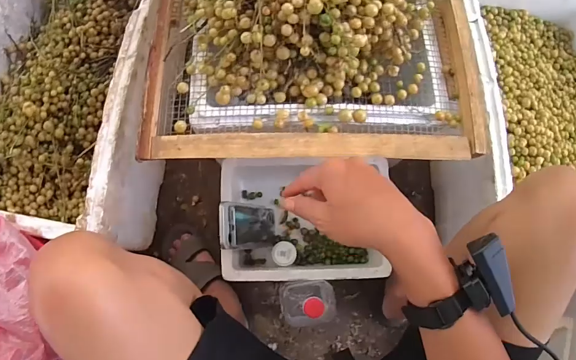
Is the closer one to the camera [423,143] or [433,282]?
[433,282]

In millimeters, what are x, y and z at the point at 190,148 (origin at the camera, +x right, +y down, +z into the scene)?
(-121, -39, 460)

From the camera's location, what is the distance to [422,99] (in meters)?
0.51

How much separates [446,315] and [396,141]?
250 millimetres

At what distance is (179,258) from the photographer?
71.5 centimetres

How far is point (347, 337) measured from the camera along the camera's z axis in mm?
740

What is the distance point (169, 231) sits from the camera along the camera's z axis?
0.75 metres

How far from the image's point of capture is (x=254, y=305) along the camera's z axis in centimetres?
74.5

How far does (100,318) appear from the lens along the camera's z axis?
0.26 metres

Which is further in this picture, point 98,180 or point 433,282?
point 98,180

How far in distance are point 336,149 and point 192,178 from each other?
41.9 cm

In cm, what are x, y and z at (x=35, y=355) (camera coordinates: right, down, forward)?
(-30.4, 21.1, 34.5)

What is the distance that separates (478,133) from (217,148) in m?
0.35

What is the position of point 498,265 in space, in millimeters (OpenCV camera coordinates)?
(177, 69, 273)

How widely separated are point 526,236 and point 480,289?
3.62 inches

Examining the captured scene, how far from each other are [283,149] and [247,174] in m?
0.33

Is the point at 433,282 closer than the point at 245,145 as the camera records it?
Yes

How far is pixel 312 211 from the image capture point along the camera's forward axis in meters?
0.35

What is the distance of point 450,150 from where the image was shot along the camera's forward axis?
1.543 ft

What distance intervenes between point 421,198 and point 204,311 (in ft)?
1.86

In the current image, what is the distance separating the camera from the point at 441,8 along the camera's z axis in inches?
21.10
